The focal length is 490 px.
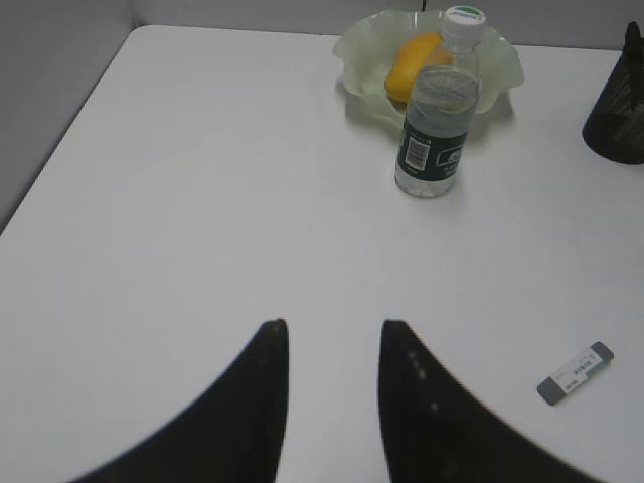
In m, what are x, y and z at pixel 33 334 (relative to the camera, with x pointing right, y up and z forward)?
(-0.219, -0.085, 0.379)

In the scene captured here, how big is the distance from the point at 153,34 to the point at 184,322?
17.98 inches

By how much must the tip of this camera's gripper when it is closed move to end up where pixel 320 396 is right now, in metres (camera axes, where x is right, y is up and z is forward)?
(-0.004, -0.089, 0.234)

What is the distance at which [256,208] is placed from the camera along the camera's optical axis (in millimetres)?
472

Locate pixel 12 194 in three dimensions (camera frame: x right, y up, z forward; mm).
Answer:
(-285, 26, 460)

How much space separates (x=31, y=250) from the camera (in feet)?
1.418

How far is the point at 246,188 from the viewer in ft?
1.606

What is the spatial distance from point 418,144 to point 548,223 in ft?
0.487

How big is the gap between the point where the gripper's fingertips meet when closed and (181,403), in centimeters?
26.6

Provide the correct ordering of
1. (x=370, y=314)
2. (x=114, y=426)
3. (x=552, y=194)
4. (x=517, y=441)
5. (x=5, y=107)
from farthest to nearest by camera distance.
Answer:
(x=552, y=194)
(x=5, y=107)
(x=370, y=314)
(x=114, y=426)
(x=517, y=441)

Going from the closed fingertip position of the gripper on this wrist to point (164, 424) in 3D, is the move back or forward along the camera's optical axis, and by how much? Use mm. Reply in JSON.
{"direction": "forward", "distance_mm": 218}

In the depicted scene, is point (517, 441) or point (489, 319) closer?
point (517, 441)

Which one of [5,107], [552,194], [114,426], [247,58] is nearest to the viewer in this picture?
[114,426]

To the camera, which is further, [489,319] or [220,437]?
[489,319]

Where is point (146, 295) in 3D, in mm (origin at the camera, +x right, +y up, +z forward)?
(-143, -59, 405)

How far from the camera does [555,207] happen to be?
48.3 centimetres

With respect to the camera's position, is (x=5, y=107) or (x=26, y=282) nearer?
(x=26, y=282)

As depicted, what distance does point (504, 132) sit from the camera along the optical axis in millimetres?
558

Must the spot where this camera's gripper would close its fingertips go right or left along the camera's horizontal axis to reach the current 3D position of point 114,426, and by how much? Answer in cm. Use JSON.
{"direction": "left", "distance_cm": 14.3}

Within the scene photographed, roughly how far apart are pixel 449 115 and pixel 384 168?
112 mm

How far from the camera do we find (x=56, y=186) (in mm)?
483

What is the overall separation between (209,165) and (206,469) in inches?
18.39

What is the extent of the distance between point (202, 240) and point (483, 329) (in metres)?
0.250

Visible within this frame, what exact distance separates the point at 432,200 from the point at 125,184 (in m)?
0.301

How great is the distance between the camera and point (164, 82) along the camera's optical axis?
23.83 inches

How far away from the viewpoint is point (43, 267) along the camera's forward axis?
42.1cm

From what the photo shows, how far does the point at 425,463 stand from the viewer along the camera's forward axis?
74mm
